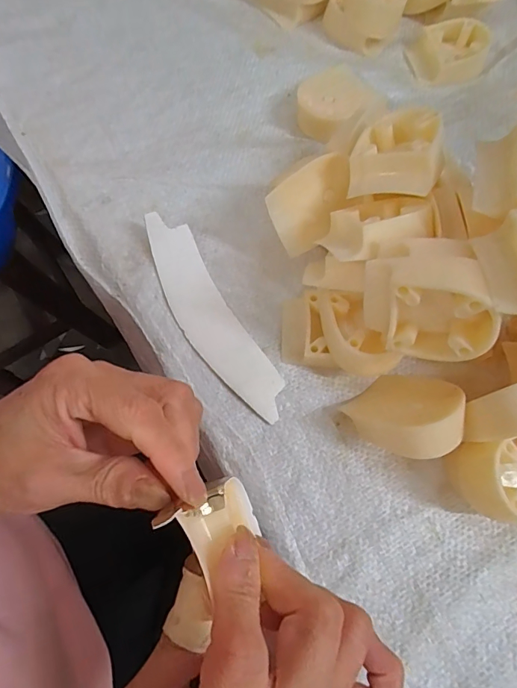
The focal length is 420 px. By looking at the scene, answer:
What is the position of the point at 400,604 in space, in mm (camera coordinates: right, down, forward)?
(78, 144, 230)

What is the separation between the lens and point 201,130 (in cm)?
32.4

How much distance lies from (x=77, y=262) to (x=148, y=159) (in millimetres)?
94

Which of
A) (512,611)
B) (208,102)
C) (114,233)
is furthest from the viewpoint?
(208,102)

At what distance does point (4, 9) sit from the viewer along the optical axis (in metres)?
0.352

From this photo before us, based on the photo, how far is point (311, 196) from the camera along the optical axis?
255 millimetres

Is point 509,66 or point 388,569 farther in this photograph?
point 509,66

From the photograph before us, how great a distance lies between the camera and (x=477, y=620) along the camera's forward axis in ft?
0.746

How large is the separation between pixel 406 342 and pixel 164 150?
232 millimetres

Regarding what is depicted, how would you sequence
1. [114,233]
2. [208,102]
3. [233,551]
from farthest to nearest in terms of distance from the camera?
[208,102] → [114,233] → [233,551]

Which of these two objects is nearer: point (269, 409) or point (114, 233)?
point (269, 409)

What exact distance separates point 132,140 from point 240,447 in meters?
0.244

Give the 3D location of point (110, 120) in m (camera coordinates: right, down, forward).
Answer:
(-0.115, -0.174, 0.325)

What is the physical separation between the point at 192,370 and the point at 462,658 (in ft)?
0.716

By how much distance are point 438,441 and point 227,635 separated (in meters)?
0.138

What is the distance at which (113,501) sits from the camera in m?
0.168

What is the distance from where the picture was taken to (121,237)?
0.294 metres

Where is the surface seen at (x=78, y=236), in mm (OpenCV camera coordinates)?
(-132, -78, 304)

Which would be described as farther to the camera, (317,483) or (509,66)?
(509,66)

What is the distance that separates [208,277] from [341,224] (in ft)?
0.312

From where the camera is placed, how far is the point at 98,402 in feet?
0.548

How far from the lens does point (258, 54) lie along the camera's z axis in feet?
1.141

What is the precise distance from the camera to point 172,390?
0.608 feet
